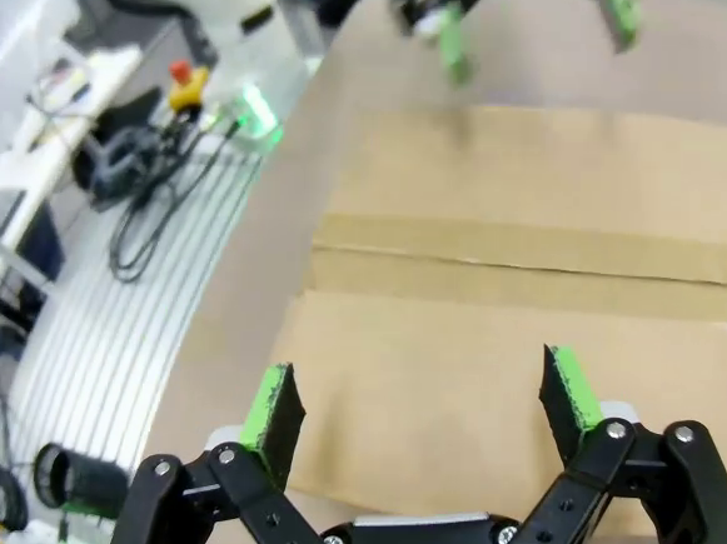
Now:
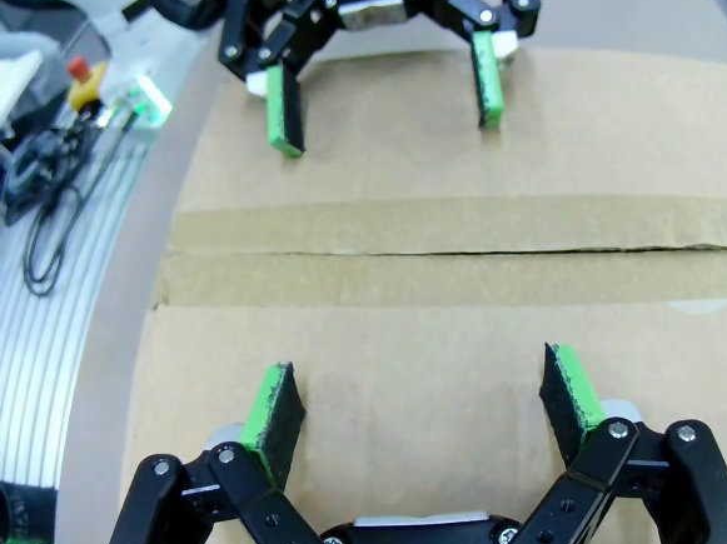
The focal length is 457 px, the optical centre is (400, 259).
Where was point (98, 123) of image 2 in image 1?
[198, 126]
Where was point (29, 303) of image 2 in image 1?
[112, 287]
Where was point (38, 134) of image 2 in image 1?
[137, 128]
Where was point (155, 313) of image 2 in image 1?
[301, 297]
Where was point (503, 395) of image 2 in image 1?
hidden
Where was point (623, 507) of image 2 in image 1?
hidden
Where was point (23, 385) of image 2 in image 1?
[97, 363]
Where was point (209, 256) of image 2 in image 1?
[357, 255]
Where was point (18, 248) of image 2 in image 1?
[104, 235]
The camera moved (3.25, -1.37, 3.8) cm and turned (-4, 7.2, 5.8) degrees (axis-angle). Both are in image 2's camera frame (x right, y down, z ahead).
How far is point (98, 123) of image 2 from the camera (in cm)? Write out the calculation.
Same point in image 1: (198, 126)
Lens distortion: too large to triangulate
Depth ≈ 59.6 cm
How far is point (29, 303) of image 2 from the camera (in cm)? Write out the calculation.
Same point in image 1: (112, 287)
Lens distortion: too large to triangulate
Depth ≈ 48.7 cm
